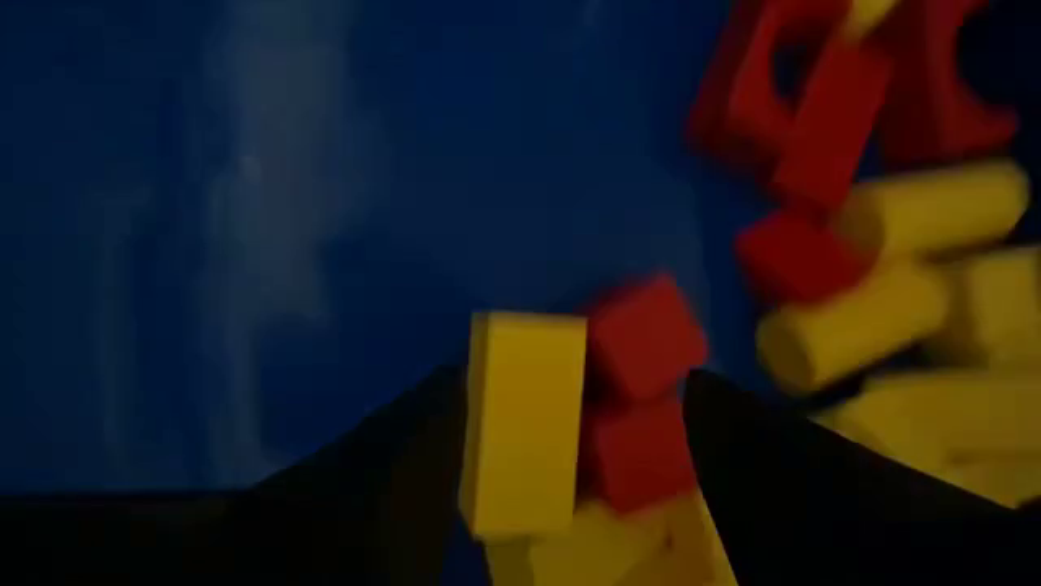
Prompt: Suppose something hits the long red block at column 843, row 95 on the side opposite the flat-faced red plastic block at column 648, row 347. Does the long red block at column 843, row 95 move left or right in the image?
Response: left

Prompt: After trading the spots of the long red block at column 843, row 95 and the flat-faced red plastic block at column 648, row 347, which way would the long red block at column 843, row 95 have moved in the picture, right or left?
Response: left

